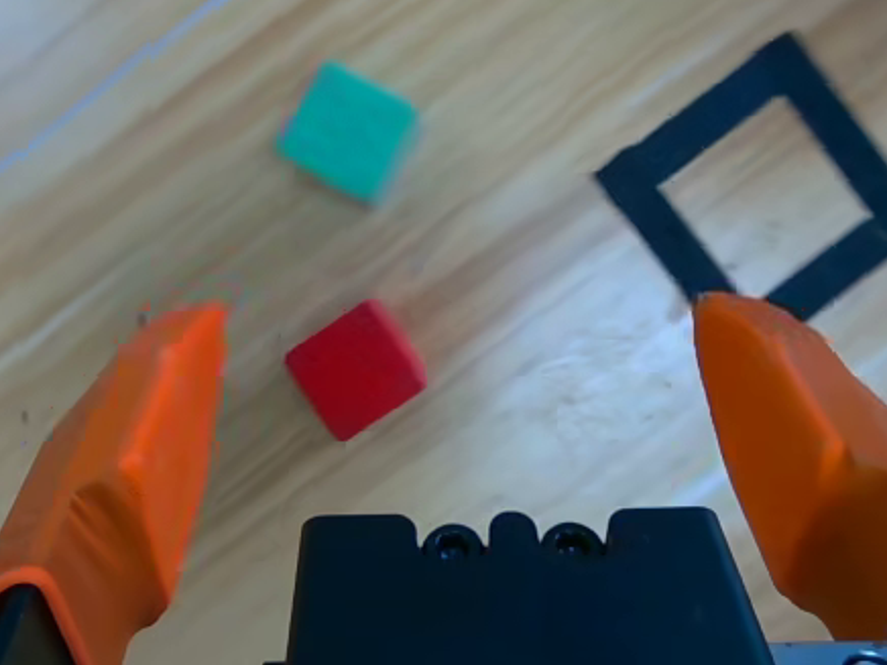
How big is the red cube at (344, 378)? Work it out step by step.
Real size ≈ 4.3 cm
Edges: (310, 402), (405, 336)
Apparent size = sqrt((405 - 310)^2 + (402 - 336)^2) = 116 px
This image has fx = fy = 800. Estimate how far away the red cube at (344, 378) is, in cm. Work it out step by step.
Distance = focal length * real size / apparent size = 800 * 4.3 / 116 = 29.7 cm
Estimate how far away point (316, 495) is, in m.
0.341
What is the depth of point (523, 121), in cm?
33.4
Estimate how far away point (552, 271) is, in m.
0.335
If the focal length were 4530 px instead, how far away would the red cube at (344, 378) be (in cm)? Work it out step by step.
Distance = focal length * real size / apparent size = 4530 * 4.3 / 116 = 167.9 cm
